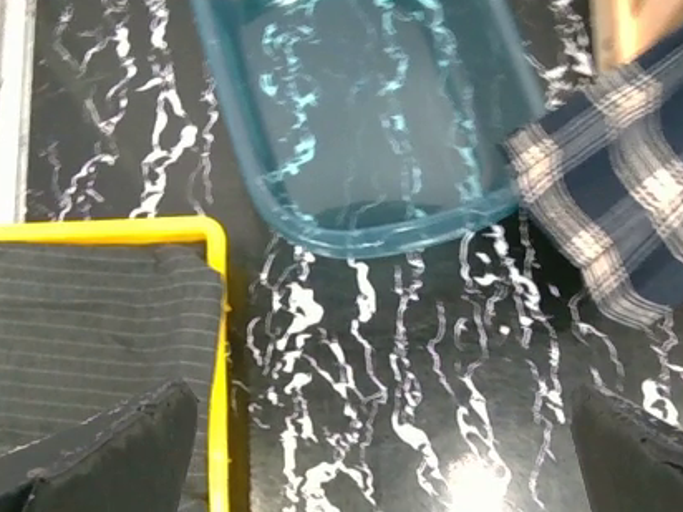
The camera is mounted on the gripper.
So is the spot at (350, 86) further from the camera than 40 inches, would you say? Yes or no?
no
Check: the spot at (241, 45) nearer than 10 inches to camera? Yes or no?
no
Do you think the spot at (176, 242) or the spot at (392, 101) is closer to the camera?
spot at (176, 242)
